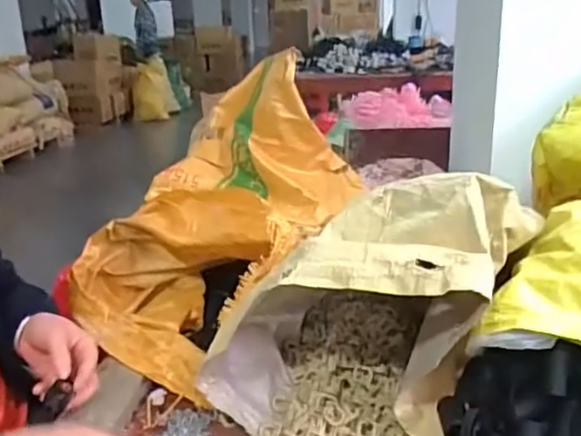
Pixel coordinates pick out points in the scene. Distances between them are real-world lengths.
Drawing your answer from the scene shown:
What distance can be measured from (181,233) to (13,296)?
278 millimetres

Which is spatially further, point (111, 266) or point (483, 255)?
point (111, 266)

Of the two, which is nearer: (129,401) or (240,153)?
(129,401)

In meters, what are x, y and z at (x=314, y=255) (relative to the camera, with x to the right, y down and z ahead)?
(0.024, 0.039, 0.623)

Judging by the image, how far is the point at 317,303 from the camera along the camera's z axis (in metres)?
0.844

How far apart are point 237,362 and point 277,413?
78 millimetres

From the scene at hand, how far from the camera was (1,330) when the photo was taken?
76.6 centimetres

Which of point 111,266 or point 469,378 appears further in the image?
point 111,266

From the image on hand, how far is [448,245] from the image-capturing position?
24.39 inches

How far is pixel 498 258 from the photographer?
66.4cm

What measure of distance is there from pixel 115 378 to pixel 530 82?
98.8 cm

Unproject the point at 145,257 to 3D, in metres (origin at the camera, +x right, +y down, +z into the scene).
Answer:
(-0.245, 0.067, 1.029)

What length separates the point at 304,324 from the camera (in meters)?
0.826

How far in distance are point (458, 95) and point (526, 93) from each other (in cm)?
23.8

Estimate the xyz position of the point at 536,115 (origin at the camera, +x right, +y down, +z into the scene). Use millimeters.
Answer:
(504, -209, 1249)

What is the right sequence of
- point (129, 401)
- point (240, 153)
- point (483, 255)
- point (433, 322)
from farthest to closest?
1. point (240, 153)
2. point (129, 401)
3. point (433, 322)
4. point (483, 255)

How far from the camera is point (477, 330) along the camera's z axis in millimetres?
645

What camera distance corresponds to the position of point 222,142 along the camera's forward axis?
1.176m

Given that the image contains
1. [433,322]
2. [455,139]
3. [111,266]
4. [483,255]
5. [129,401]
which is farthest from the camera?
[455,139]

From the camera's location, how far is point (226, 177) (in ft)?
3.844

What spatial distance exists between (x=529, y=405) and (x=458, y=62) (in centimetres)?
102.8

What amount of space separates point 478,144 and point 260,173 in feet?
1.894

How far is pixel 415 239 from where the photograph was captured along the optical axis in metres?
0.648
